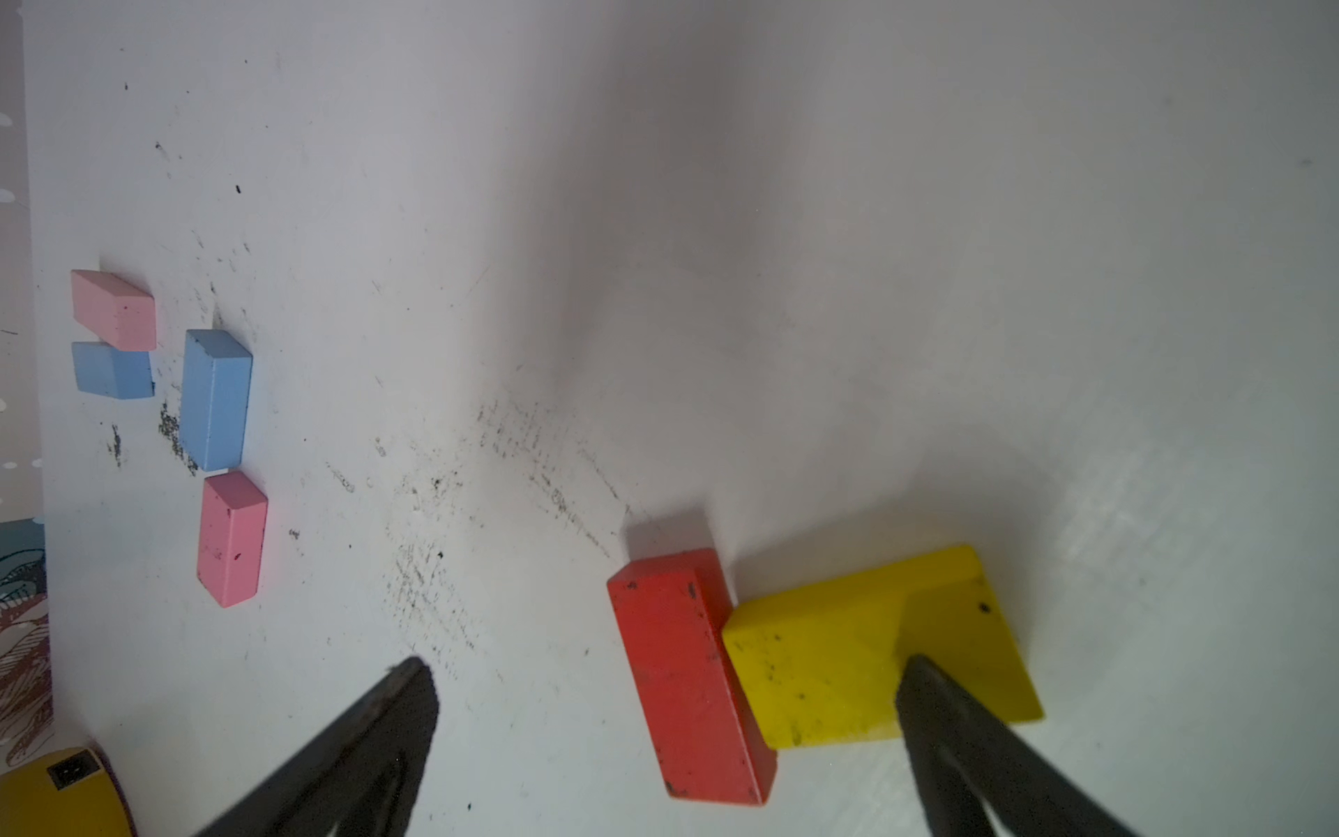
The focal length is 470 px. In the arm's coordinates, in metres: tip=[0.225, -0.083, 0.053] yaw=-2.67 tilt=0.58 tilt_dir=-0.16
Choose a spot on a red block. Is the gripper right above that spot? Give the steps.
Red block: at (667, 594)
Going straight down, the gripper lands at: (724, 608)
Error right in the image: about -0.014 m
Error up in the image: about 0.001 m
Image right, in the arm's axes = (cos(yaw), sin(yaw)) = (cos(-2.67), sin(-2.67)) = (-0.891, -0.454)
Image up, in the arm's axes = (-sin(yaw), cos(yaw)) = (0.454, -0.891)
Move = error right * image right + error up * image up = -0.014 * (-0.891, -0.454) + 0.001 * (0.454, -0.891) = (0.013, 0.005) m
Goal = tip + move = (0.225, -0.083) + (0.013, 0.005) = (0.238, -0.078) m
Distance to move = sqrt(0.013^2 + 0.005^2) = 0.014 m
Lined up (within 0.02 m)? 0.014 < 0.02, so yes
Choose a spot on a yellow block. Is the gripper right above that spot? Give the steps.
Yellow block: at (820, 643)
Going straight down, the gripper lands at: (724, 608)
Error right in the image: about 0.025 m
Error up in the image: about 0.000 m
Image right, in the arm's axes = (cos(yaw), sin(yaw)) = (cos(-2.67), sin(-2.67)) = (-0.891, -0.454)
Image up, in the arm's axes = (-sin(yaw), cos(yaw)) = (0.454, -0.891)
Move = error right * image right + error up * image up = 0.025 * (-0.891, -0.454) + 0.000 * (0.454, -0.891) = (-0.022, -0.011) m
Goal = tip + move = (0.225, -0.083) + (-0.022, -0.011) = (0.203, -0.094) m
Distance to move = sqrt((-0.022)^2 + (-0.011)^2) = 0.025 m
Lined up (within 0.02 m)? 0.025 >= 0.02, so no
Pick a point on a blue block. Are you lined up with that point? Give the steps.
Blue block: at (216, 376)
Going straight down, the gripper lands at: (724, 608)
Error right in the image: about -0.247 m
Error up in the image: about 0.048 m
Image right, in the arm's axes = (cos(yaw), sin(yaw)) = (cos(-2.67), sin(-2.67)) = (-0.891, -0.454)
Image up, in the arm's axes = (-sin(yaw), cos(yaw)) = (0.454, -0.891)
Move = error right * image right + error up * image up = -0.247 * (-0.891, -0.454) + 0.048 * (0.454, -0.891) = (0.242, 0.069) m
Goal = tip + move = (0.225, -0.083) + (0.242, 0.069) = (0.467, -0.014) m
Distance to move = sqrt(0.242^2 + 0.069^2) = 0.252 m
Lined up (within 0.02 m)? 0.252 >= 0.02, so no
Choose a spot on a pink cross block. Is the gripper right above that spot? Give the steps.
Pink cross block: at (234, 507)
Going straight down, the gripper lands at: (724, 608)
Error right in the image: about -0.248 m
Error up in the image: about -0.011 m, after correcting for the viewing angle (in raw pixels, the point is above the landing spot)
Image right, in the arm's axes = (cos(yaw), sin(yaw)) = (cos(-2.67), sin(-2.67)) = (-0.891, -0.454)
Image up, in the arm's axes = (-sin(yaw), cos(yaw)) = (0.454, -0.891)
Move = error right * image right + error up * image up = -0.248 * (-0.891, -0.454) + (-0.011) * (0.454, -0.891) = (0.216, 0.122) m
Goal = tip + move = (0.225, -0.083) + (0.216, 0.122) = (0.441, 0.039) m
Distance to move = sqrt(0.216^2 + 0.122^2) = 0.248 m
Lined up (within 0.02 m)? 0.248 >= 0.02, so no
